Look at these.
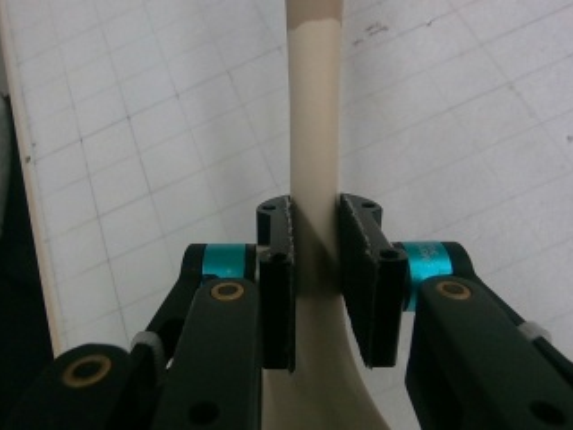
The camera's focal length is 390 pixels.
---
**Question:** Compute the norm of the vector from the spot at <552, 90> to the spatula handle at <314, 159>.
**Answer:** Just about 10.2 centimetres.

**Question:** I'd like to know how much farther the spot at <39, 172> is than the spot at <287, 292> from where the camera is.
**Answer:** By about 9.1 centimetres.

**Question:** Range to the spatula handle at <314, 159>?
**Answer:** The camera is 10.2 centimetres from the spatula handle at <314, 159>.

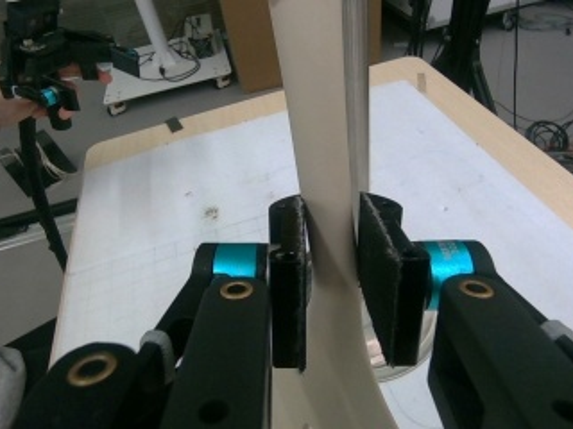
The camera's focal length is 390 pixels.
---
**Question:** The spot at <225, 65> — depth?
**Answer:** Depth: 208.3 centimetres.

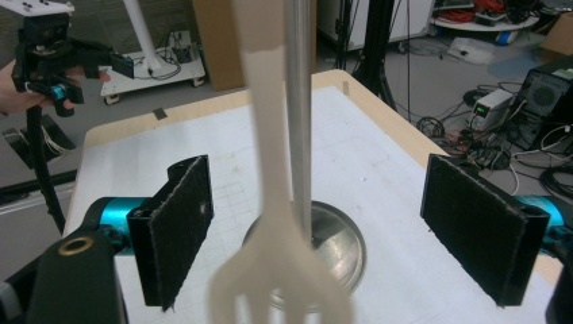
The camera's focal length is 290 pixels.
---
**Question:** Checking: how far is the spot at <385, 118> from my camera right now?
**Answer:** 55.8 centimetres or so.

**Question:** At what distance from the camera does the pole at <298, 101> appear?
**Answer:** The depth is 20.9 centimetres.

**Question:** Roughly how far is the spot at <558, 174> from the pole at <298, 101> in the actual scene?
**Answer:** 154.5 centimetres or so.

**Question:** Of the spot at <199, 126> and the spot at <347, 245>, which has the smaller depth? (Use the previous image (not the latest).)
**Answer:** The closer one is the spot at <347, 245>.

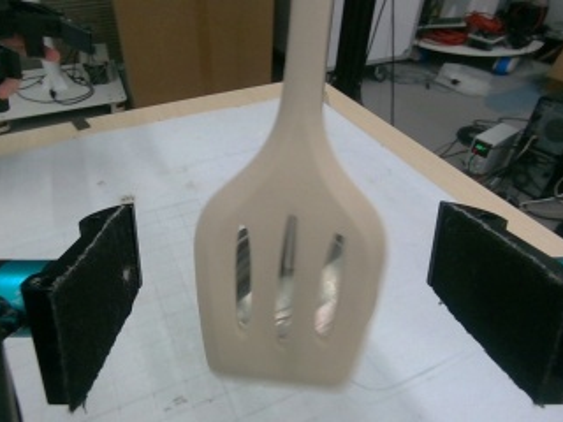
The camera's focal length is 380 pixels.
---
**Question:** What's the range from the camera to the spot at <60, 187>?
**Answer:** Somewhere near 43.1 centimetres.

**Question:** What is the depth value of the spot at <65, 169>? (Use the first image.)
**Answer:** Maybe 16.5 centimetres.

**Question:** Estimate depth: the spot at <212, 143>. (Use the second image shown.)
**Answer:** Maybe 56.9 centimetres.

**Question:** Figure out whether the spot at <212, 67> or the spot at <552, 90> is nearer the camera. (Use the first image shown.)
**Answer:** The spot at <552, 90> is in front.

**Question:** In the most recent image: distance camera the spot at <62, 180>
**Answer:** The depth is 44.2 centimetres.

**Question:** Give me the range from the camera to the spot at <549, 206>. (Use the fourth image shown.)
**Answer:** It's roughly 147.9 centimetres from the lens.

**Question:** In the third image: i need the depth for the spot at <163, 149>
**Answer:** The depth is 51.3 centimetres.

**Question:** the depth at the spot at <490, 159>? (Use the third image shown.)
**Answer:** It's about 130.7 centimetres away.

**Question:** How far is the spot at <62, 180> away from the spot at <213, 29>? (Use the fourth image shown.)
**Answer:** Straight line: 164.0 centimetres.

